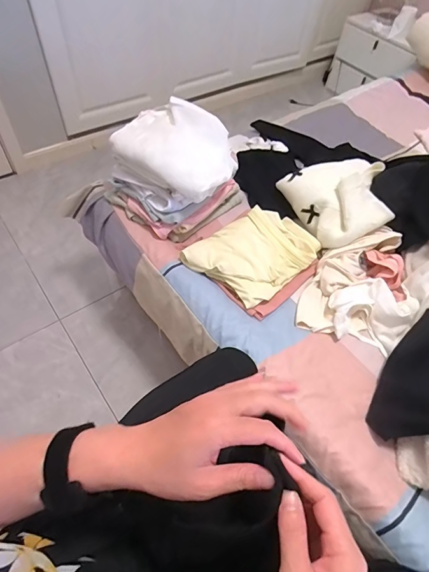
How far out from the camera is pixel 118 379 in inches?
43.29

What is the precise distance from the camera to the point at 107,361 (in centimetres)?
112.5

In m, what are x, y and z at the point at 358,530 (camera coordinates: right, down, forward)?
(0.237, 0.403, 0.603)

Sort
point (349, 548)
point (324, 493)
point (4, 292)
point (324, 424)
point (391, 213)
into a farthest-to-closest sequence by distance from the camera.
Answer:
point (4, 292)
point (391, 213)
point (324, 424)
point (324, 493)
point (349, 548)

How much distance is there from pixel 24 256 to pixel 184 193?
0.88 meters

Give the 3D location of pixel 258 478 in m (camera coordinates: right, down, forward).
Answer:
(0.035, 0.151, 0.288)

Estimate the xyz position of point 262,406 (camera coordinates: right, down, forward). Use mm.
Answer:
(41, 104, 313)

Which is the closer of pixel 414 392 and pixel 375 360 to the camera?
pixel 414 392

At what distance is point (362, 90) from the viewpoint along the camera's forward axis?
57.71 inches

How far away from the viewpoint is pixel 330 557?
0.817 ft

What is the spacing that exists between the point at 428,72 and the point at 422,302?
1418 millimetres

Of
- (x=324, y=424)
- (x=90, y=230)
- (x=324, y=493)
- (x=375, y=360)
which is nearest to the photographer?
(x=324, y=493)

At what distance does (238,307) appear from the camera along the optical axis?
79.8cm

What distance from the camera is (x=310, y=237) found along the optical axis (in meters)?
0.92

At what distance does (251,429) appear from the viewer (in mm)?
291

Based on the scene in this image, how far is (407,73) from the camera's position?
1.61 metres

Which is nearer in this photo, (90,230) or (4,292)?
(90,230)

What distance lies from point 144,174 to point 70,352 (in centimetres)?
61.0

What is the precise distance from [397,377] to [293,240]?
389 mm

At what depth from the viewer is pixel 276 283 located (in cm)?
83.7

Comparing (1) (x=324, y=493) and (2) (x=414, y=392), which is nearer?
(1) (x=324, y=493)

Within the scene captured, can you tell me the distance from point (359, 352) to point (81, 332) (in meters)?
0.84

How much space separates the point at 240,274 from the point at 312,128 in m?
0.77
